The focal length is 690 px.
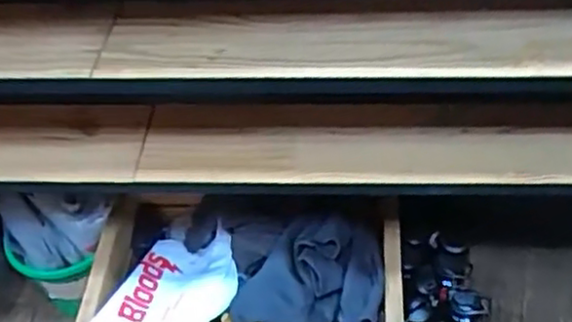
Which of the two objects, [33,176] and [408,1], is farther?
[33,176]

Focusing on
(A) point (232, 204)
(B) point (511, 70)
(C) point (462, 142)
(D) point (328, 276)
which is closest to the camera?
(B) point (511, 70)

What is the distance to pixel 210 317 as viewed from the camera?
4.457 ft

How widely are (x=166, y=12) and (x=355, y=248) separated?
2.062ft

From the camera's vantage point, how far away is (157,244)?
1.594m

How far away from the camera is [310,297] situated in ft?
4.319

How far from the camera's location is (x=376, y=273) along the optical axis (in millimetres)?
1390

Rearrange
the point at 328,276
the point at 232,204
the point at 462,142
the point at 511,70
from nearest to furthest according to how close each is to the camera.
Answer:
the point at 511,70
the point at 462,142
the point at 328,276
the point at 232,204

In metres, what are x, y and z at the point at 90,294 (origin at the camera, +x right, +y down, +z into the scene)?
(-0.403, 0.274, 1.438)

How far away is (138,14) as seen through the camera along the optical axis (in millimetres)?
1081

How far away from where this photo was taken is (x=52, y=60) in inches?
39.83

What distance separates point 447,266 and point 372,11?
0.676 metres

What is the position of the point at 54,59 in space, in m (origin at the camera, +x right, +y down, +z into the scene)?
(-0.333, -0.146, 1.011)

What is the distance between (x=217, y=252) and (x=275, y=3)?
639mm

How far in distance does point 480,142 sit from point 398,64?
0.273 metres

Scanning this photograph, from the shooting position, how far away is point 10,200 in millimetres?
1459

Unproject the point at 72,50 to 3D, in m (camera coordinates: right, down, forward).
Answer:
(-0.304, -0.158, 1.002)

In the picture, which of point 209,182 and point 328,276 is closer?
point 209,182

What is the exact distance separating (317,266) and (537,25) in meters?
0.640

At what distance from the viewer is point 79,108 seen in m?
1.233

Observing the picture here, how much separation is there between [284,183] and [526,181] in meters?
0.392

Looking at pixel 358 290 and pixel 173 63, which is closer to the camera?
pixel 173 63

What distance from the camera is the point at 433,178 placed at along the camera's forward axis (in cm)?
111.3
